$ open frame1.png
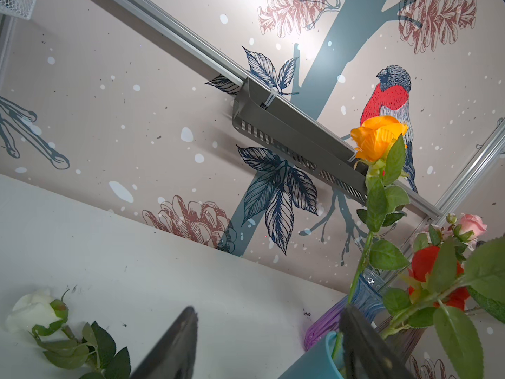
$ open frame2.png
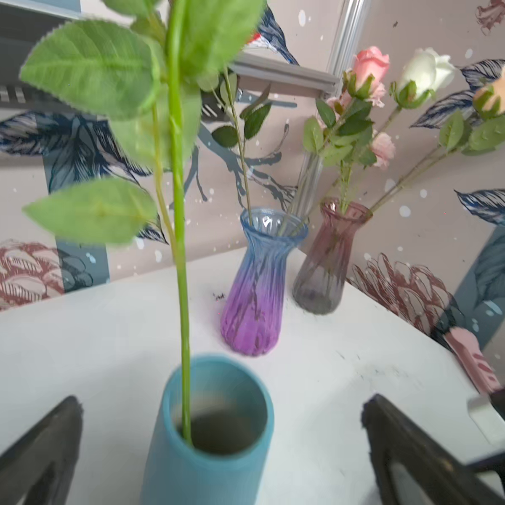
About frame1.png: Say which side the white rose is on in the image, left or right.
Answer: left
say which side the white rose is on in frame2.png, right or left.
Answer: right
